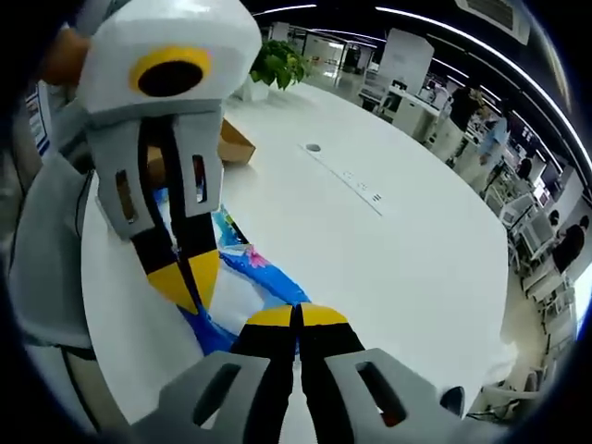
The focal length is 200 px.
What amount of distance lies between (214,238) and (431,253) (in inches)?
15.22

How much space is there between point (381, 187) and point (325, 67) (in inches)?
256.87

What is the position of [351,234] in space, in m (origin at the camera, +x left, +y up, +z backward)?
(-0.093, -0.027, -0.321)

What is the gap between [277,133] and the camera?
20.11 inches

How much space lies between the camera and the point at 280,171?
399 millimetres

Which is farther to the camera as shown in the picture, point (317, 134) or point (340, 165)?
point (317, 134)

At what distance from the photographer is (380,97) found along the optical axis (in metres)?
2.466

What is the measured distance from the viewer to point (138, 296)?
0.623ft

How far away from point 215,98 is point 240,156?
295mm

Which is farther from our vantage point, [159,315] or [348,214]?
[348,214]

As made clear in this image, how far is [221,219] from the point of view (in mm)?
253

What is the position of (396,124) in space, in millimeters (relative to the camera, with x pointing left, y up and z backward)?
(-1559, 1477, -2518)

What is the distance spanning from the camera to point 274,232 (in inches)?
11.78

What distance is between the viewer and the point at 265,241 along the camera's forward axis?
0.287m

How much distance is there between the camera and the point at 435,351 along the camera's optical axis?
19.4 cm

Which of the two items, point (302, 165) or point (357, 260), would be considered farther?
point (302, 165)

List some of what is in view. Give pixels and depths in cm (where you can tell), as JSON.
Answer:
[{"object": "table", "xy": [407, 259], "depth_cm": 30.3}, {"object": "packet", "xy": [268, 277]}, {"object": "brown shoe box", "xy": [237, 141]}, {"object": "potted plant", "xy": [277, 63], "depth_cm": 52.8}, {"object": "socket strip", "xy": [356, 185], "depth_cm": 40.9}]

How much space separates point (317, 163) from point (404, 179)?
248 mm
